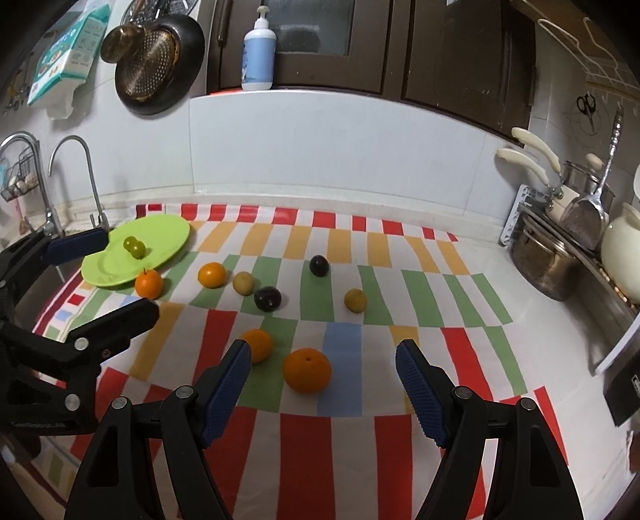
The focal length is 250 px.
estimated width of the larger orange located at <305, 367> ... 4.0 centimeters
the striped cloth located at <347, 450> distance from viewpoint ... 16.0 centimeters
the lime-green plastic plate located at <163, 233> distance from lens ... 37.6 centimeters
